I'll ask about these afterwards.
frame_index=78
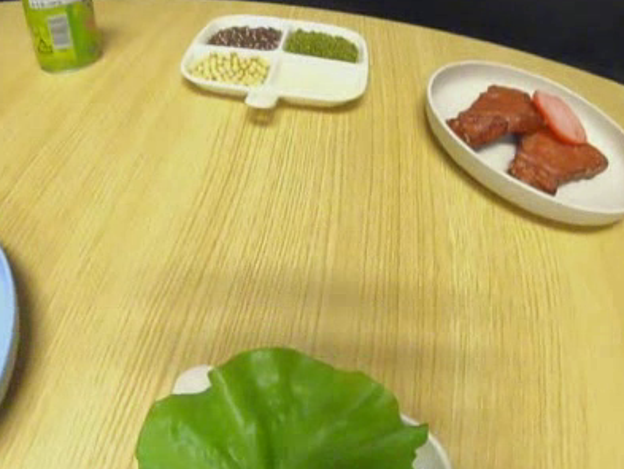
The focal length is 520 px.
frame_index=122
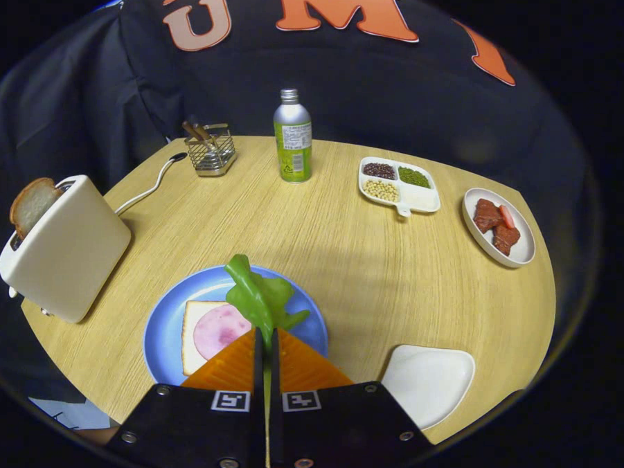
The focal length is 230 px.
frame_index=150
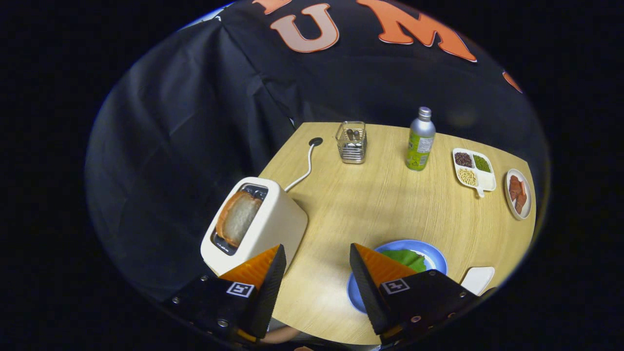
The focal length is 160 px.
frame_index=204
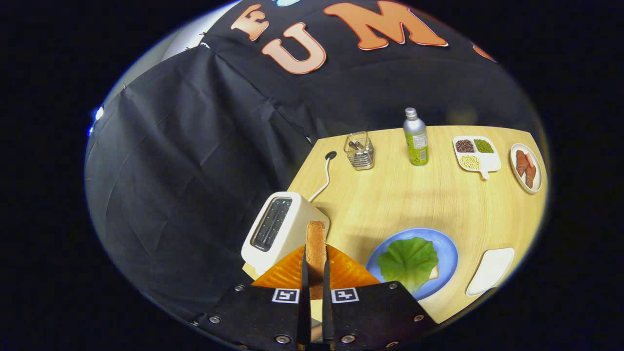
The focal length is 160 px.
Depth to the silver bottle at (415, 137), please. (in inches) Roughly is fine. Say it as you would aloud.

Thirteen inches

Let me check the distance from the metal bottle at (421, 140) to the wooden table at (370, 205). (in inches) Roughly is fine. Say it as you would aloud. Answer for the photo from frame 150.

Nine inches

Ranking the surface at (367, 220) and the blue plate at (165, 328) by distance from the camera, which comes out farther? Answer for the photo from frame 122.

The surface at (367, 220)

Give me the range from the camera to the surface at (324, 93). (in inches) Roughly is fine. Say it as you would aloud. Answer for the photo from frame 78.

Sixteen inches

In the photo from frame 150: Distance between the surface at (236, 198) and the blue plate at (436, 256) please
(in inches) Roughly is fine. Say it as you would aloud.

Sixteen inches

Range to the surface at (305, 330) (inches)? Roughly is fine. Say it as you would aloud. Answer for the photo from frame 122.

Nine inches

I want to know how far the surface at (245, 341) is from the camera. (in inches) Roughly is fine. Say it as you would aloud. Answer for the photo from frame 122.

Five inches

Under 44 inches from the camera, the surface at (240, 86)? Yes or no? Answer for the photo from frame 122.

Yes

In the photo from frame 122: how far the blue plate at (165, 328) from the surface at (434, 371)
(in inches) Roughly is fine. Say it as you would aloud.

Thirteen inches

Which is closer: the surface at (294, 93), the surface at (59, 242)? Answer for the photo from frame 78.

The surface at (59, 242)

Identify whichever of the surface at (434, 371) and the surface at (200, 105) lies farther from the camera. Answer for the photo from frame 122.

The surface at (200, 105)

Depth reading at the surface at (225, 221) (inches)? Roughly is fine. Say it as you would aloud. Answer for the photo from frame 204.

Thirty-two inches

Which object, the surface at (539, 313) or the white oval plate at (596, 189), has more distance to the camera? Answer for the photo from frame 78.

The white oval plate at (596, 189)

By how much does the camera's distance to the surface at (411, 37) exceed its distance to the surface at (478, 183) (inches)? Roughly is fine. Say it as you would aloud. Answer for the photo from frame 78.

Seven inches

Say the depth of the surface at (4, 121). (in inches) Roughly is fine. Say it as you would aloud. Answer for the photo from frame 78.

Fifteen inches

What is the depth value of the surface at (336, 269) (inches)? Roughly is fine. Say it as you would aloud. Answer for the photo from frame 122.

Twelve inches

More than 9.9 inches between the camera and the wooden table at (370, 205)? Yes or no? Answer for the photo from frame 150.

Yes

